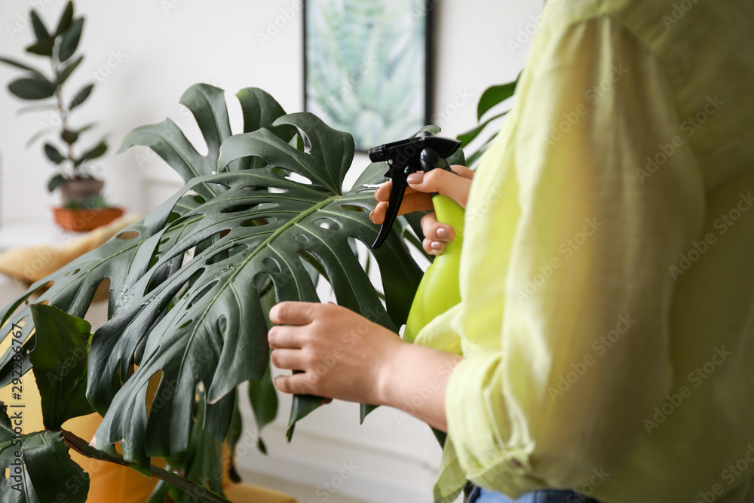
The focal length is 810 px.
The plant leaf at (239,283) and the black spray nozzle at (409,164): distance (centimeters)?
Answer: 18.5 centimeters.
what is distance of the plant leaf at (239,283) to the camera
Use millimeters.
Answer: 725 millimeters.
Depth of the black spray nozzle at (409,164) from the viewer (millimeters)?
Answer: 697 millimeters.
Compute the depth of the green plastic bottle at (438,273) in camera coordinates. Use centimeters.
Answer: 68.6 centimeters.
